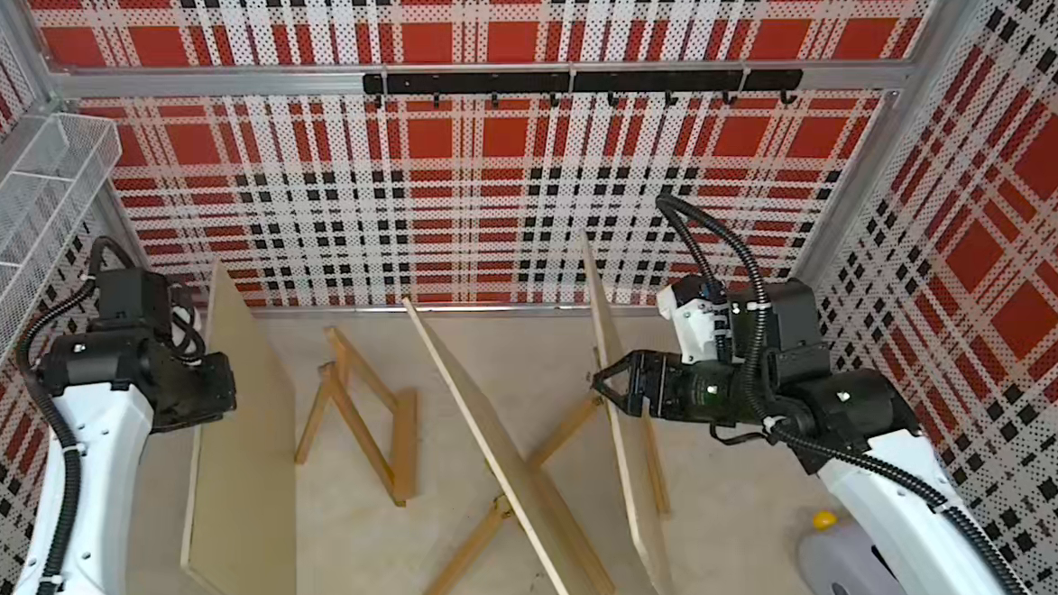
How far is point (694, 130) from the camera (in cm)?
100.3
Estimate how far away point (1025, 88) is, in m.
0.762
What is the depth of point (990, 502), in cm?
81.7
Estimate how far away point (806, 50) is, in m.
0.901
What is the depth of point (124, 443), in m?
0.497
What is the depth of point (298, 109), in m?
0.967
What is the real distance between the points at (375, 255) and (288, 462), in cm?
40.7
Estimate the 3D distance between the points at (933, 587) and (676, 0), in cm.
74.6
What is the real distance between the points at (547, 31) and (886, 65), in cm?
47.4
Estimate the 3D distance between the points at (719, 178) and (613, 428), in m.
0.608
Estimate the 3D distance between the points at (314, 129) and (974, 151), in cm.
88.8
